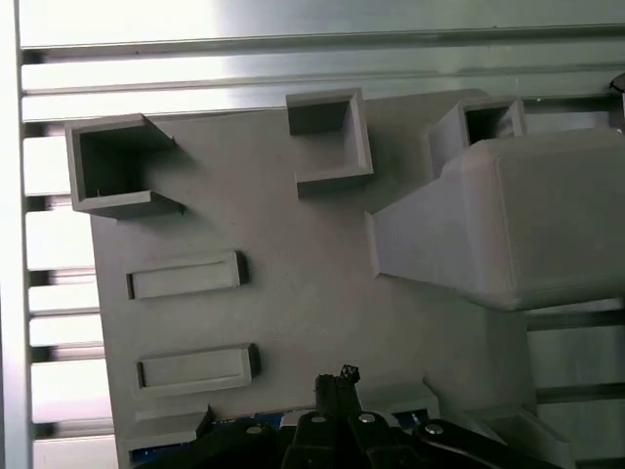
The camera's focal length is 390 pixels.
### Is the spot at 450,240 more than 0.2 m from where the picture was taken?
No.

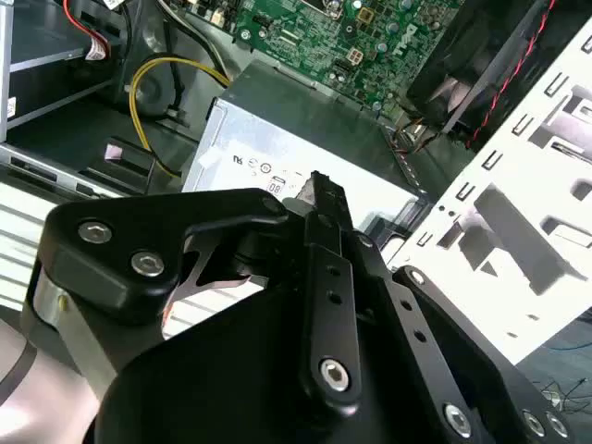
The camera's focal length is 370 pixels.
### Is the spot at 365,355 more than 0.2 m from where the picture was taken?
No.

